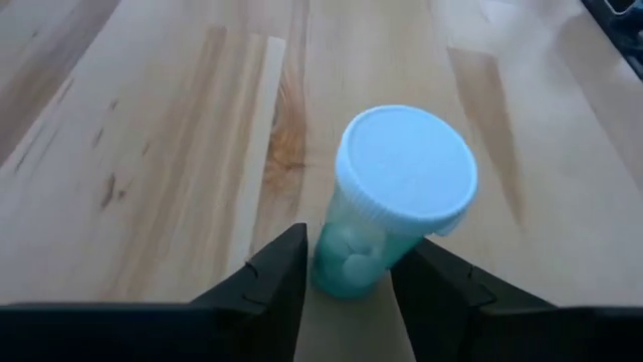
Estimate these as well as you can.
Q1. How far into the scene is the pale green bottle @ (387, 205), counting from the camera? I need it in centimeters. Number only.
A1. 5.9

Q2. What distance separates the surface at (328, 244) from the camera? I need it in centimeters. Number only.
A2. 9.1

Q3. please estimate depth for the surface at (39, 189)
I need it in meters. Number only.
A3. 0.114

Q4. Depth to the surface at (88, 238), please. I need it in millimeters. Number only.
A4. 108

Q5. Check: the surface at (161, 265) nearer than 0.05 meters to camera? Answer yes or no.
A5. no

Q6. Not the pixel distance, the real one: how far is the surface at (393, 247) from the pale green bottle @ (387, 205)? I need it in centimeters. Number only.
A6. 2.1

